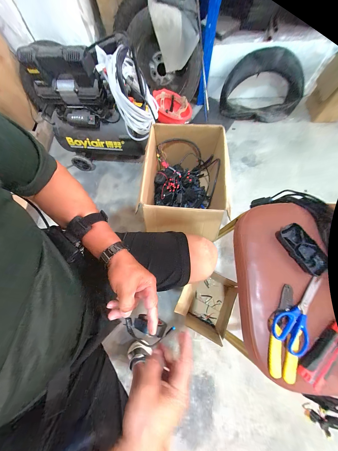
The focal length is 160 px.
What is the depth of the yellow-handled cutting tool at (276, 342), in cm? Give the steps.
Opposite edges: (284, 284), (289, 383)
Actual size across the view ≈ 19.0 cm
Size in pixels = √((289 - 284)² + (383 - 284)²) = 99 px
Depth = focal length · actual size / size in pixels = 160 · 19.0 / 99 = 30.7 cm
